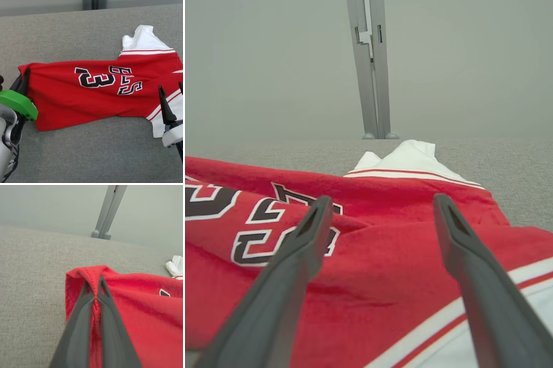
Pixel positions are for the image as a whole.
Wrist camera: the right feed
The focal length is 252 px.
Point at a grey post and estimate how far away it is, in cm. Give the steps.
Location: (373, 66)
Edges: (356, 71), (387, 68)
Apparent size = sqrt((387 - 356)^2 + (71 - 68)^2) = 31 px
Physical size ≈ 7.6 cm
Distance = focal length * physical size / apparent size = 252 * 7.6 / 31 = 61.8 cm
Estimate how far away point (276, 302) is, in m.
0.065
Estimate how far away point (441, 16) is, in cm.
52.0
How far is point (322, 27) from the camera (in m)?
0.569
